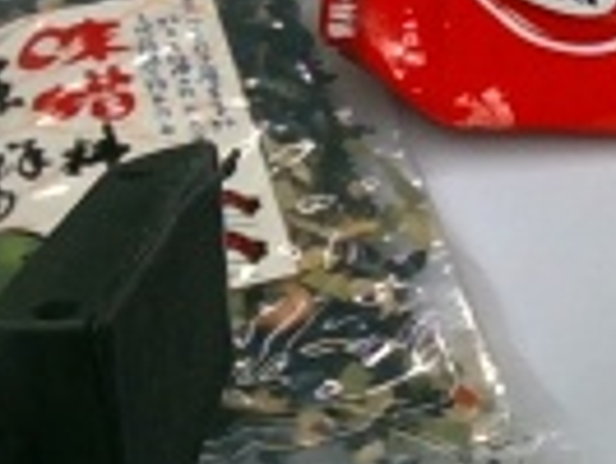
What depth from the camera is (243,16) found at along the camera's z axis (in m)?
0.30

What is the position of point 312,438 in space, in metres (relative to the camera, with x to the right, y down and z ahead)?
(0.001, 0.042, 0.207)

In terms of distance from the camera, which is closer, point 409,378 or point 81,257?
point 81,257

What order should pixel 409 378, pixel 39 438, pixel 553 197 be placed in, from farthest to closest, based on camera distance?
1. pixel 553 197
2. pixel 409 378
3. pixel 39 438

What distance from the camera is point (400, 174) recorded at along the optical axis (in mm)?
256

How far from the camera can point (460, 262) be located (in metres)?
0.25

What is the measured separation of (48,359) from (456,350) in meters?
0.15

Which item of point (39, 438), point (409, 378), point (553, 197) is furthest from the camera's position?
point (553, 197)

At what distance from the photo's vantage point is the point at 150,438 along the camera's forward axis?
0.09m

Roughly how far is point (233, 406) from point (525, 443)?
0.06 metres

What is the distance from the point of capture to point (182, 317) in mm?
99

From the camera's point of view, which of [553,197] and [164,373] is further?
[553,197]

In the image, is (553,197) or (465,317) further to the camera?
(553,197)

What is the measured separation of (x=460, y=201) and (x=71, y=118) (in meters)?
0.10

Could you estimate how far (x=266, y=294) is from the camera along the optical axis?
0.742 feet

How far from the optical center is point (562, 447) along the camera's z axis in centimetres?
21.4

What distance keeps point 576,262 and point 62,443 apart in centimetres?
18.6

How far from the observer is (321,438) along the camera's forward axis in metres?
0.21

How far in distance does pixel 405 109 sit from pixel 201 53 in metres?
0.06

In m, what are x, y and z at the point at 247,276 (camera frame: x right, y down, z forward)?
(-0.013, 0.010, 0.229)

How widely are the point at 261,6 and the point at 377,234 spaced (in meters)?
0.10

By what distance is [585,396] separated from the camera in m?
0.22

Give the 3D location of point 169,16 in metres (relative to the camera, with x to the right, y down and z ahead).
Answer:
(-0.039, -0.062, 0.298)
